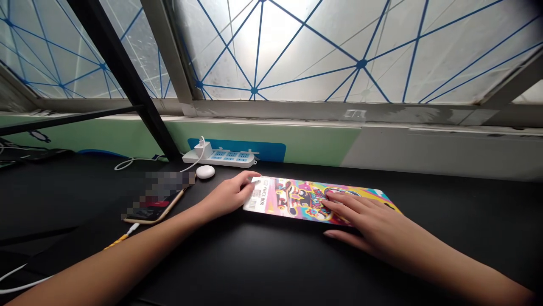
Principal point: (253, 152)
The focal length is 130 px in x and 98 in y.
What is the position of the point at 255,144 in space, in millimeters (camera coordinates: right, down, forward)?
(6, -34, 449)

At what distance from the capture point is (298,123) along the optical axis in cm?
39.4

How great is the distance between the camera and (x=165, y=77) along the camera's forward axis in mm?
452

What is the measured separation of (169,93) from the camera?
0.49m

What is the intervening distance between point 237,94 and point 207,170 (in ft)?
1.06

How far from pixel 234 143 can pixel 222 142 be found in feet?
0.15

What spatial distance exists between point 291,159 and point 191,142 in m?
0.36

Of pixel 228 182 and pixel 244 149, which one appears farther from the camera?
pixel 244 149

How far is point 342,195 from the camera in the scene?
247 millimetres

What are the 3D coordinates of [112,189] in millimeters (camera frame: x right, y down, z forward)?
(-1107, 388, 1048)

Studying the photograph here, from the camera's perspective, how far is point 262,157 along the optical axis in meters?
0.48

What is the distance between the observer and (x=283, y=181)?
320 millimetres

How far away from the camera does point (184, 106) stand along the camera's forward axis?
1.473 ft

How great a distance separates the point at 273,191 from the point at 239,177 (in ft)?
0.29

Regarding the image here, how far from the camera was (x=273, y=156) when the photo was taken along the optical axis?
46.7cm

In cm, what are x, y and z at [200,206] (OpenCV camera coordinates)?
(-8.8, 12.2, 22.3)

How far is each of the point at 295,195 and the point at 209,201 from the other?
6.76 inches

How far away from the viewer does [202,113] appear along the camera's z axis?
0.47 m

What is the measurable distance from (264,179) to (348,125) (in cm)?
30.1

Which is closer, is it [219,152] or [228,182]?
[228,182]
